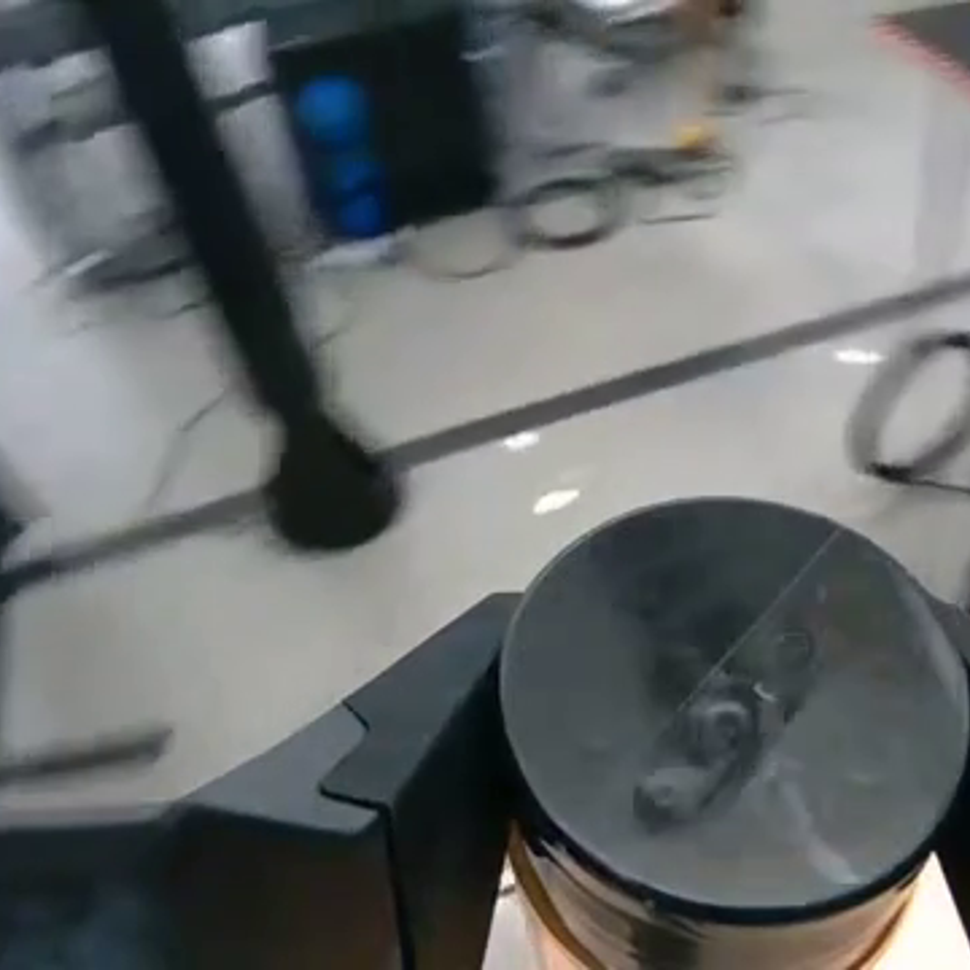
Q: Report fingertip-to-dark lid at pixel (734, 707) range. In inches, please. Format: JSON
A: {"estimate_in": 1.2}
